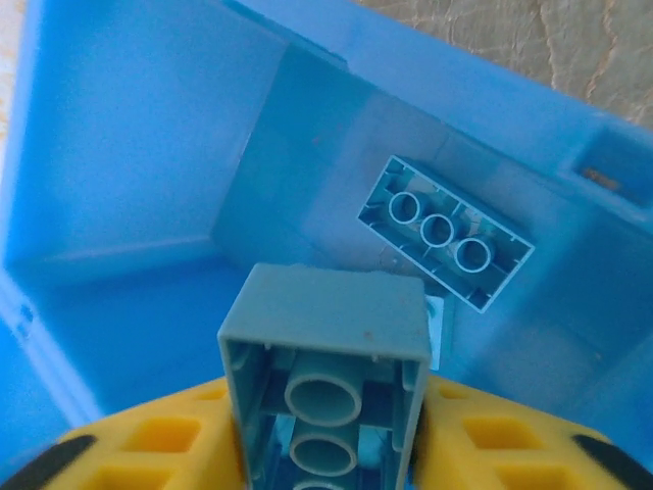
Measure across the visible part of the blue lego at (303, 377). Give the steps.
Physical size ≈ 3.3 cm
Opposite edges: (228, 377), (425, 377)
Size in pixels = 425 − 228 = 197 px
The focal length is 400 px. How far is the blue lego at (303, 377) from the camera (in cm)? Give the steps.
Distance from the camera = focal length × physical size / size in pixels = 400 × 3.3 / 197 = 6.7 cm
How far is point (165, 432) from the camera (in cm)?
7.0
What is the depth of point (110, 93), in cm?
15.7
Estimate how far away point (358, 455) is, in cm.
8.7
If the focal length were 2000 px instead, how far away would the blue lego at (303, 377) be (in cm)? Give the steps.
Distance from the camera = focal length × physical size / size in pixels = 2000 × 3.3 / 197 = 33.5 cm
